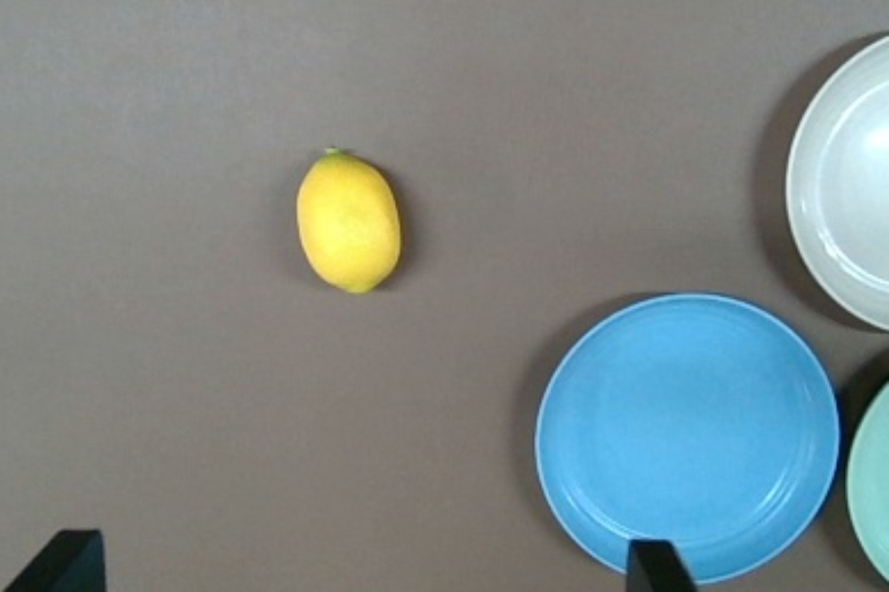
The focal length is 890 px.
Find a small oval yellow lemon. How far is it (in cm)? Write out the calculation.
Pixel: (350, 222)
Edges: (349, 154), (349, 291)
Size in pixels = 291 − 154 = 137 px
True size ≈ 8.5 cm
Depth = focal length × true size / size in pixels = 890 × 8.5 / 137 = 55.2 cm
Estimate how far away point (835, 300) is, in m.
0.587
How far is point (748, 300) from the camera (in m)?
0.589
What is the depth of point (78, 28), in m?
0.586
